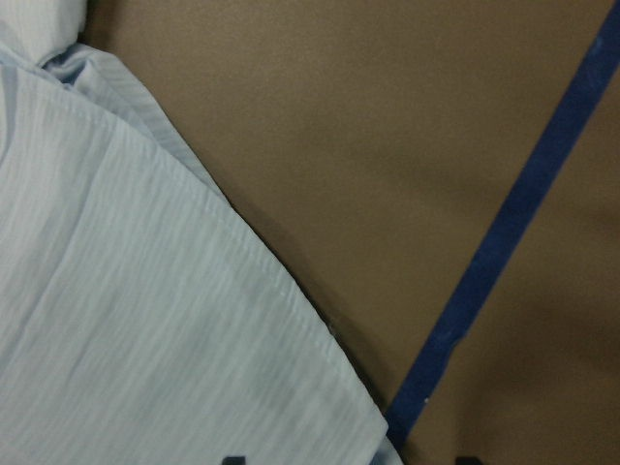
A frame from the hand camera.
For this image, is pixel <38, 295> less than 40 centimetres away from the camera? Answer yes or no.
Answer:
Yes
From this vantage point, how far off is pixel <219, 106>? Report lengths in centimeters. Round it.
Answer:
18
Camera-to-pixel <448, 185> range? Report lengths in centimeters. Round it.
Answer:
15
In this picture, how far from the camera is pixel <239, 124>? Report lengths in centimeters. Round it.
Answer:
18
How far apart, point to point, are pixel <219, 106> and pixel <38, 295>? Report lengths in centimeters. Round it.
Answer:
12
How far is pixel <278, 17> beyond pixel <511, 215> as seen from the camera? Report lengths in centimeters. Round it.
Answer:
3
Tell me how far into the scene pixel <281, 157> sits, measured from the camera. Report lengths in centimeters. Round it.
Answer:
17
